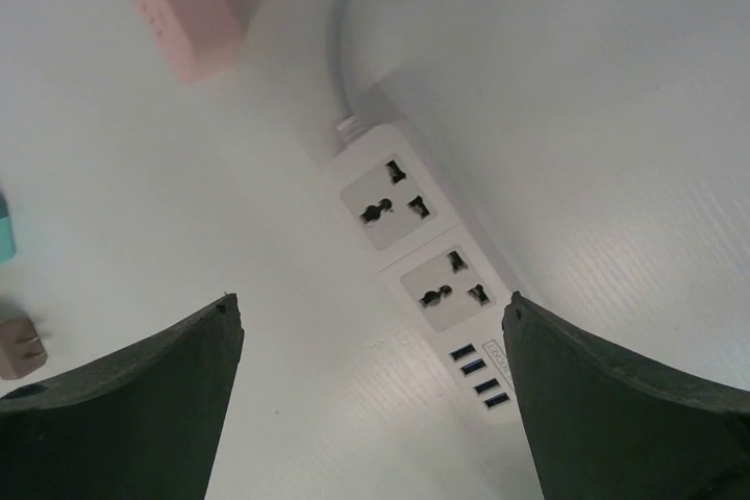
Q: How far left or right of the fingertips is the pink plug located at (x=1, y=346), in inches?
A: Taken left-right from the claw, the pink plug located at (x=1, y=346) is located 10.5 in left.
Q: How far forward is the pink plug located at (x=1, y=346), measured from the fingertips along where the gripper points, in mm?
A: The pink plug located at (x=1, y=346) lies ahead of the gripper tips, along the gripper axis, by 66 mm.
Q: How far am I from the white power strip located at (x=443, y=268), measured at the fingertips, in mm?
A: The white power strip located at (x=443, y=268) lies roughly 68 mm from the fingertips.
